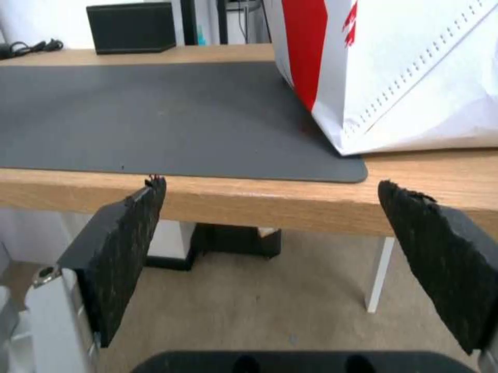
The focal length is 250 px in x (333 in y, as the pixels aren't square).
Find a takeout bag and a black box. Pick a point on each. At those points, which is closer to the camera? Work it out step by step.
Takeout bag: at (389, 74), depth ≈ 19.5 cm
Black box: at (140, 27), depth ≈ 69.8 cm
Compare the depths: 19.5 < 69.8
Closer: takeout bag
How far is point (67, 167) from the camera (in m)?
0.245
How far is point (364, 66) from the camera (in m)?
0.195
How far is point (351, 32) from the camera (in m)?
0.190
